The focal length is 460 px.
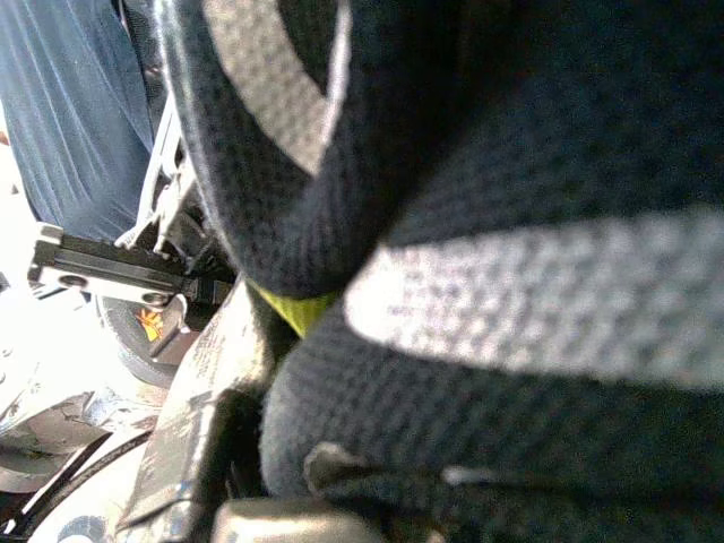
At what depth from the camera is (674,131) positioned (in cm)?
4.5

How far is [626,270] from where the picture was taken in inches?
1.83

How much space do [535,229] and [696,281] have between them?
15 mm

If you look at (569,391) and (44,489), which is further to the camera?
(44,489)

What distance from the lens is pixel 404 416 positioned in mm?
59

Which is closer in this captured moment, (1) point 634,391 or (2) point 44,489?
(1) point 634,391

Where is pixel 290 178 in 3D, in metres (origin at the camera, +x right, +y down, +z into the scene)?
(-0.009, -0.011, 0.055)

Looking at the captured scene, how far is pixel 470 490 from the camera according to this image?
56mm

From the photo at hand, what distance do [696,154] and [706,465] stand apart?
3.1 cm

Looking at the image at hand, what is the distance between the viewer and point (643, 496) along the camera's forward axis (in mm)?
51

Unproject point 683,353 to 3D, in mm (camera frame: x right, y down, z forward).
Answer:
(32, 9, 44)

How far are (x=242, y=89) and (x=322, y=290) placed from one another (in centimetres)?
2.7

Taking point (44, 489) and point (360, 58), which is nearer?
point (360, 58)

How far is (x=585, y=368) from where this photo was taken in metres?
0.05

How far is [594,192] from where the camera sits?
47 millimetres

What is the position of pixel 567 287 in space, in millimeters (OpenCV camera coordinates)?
(22, 2, 49)

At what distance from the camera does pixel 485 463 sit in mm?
57

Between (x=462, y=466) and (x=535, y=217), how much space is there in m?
0.03

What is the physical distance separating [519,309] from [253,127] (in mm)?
39

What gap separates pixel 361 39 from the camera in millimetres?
52
